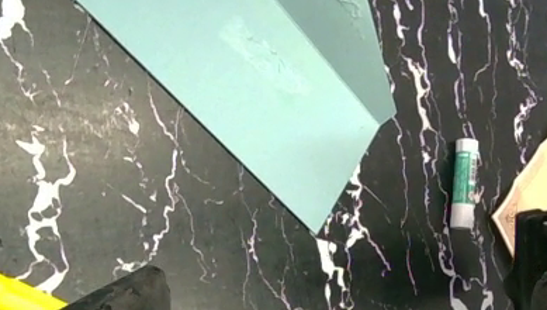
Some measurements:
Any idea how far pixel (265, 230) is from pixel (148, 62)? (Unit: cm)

13.1 centimetres

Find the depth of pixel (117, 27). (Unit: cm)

37.2 centimetres

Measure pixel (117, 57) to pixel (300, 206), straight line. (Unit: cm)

15.6 centimetres

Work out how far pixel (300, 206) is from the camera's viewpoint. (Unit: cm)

43.5 centimetres

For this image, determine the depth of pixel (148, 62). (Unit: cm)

38.0 centimetres

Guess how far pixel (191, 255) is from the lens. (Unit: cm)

38.4 centimetres

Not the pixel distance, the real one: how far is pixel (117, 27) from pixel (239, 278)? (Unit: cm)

17.0 centimetres

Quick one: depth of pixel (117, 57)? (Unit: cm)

37.2 centimetres

